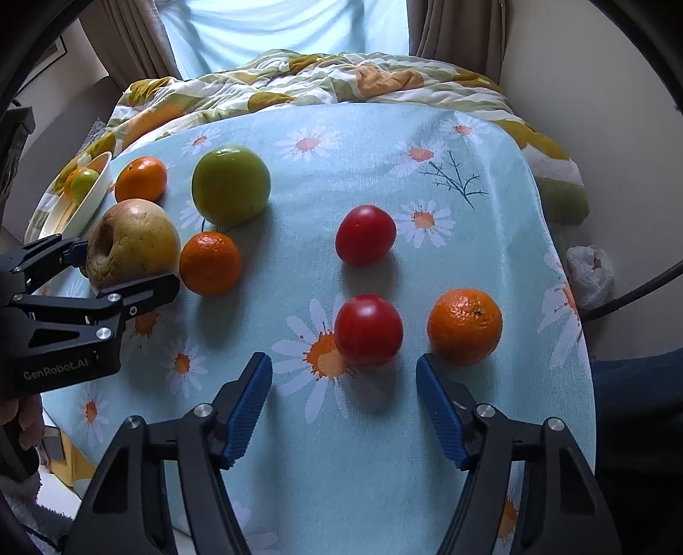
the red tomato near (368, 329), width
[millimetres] 31 mm.
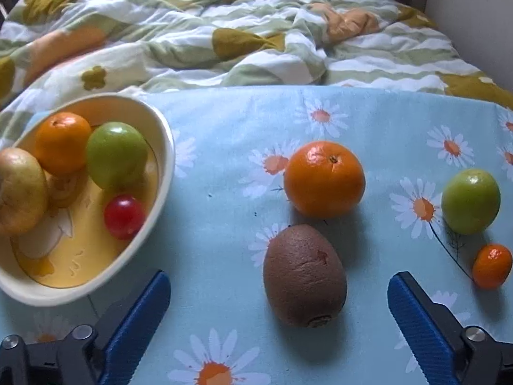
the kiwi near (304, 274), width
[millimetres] 49 mm.
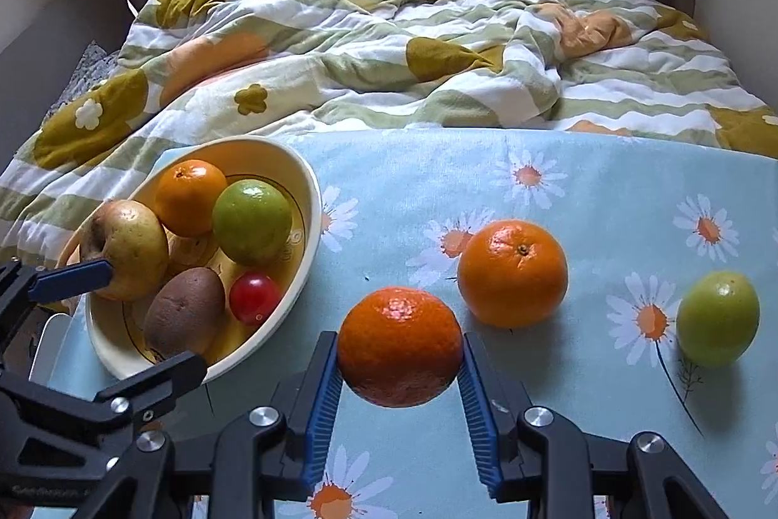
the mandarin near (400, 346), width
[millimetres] 36 mm.
